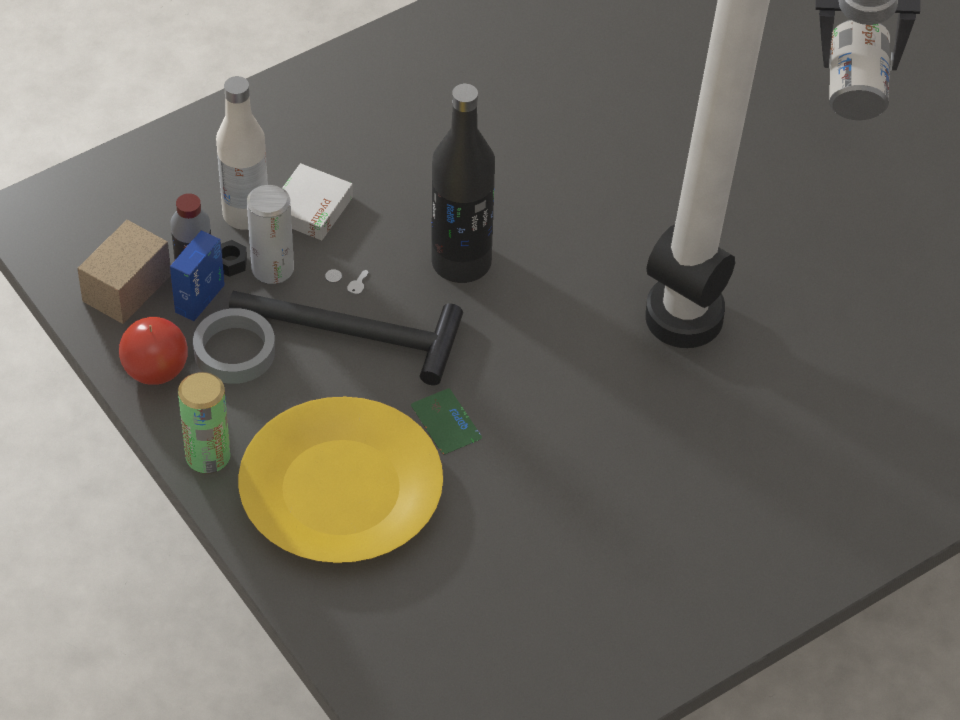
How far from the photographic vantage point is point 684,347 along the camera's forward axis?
10.686 feet

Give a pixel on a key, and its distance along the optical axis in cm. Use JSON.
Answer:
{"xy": [357, 284], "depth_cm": 331.3}

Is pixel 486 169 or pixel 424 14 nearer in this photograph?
pixel 486 169

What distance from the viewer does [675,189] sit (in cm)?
342.7

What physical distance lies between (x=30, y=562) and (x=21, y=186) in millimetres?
631

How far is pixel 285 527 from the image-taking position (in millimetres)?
3072

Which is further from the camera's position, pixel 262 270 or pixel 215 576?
pixel 215 576

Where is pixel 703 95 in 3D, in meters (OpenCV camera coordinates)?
(0.253, -0.299, 2.998)

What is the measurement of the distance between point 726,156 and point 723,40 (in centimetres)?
17.0

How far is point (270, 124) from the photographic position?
3485 millimetres

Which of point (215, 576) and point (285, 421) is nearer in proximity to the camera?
point (285, 421)

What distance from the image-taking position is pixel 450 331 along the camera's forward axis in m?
3.241

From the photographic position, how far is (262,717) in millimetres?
3624

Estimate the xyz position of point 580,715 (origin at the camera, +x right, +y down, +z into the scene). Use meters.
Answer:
(0.111, 0.394, 2.936)

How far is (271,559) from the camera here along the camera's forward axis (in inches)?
120.35

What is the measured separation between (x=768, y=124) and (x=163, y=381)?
2.922ft

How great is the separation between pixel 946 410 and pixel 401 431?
2.169 feet

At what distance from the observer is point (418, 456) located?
10.283 ft
